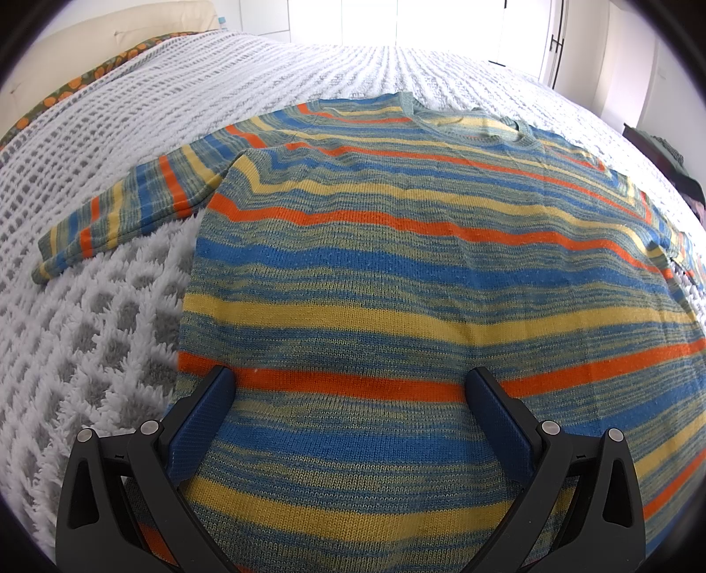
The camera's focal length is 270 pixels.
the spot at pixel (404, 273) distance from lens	0.109 meters.
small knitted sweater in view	1.
